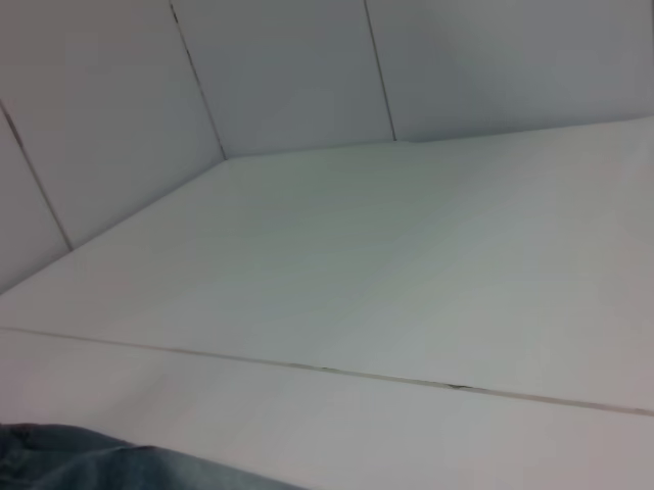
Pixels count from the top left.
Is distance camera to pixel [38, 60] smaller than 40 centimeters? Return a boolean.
false
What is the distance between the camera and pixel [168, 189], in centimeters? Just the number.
110.4
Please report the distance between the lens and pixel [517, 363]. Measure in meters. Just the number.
0.438
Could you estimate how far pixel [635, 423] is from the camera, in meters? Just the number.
0.362
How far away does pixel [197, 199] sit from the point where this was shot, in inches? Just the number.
41.3
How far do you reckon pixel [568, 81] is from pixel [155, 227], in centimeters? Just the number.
64.1
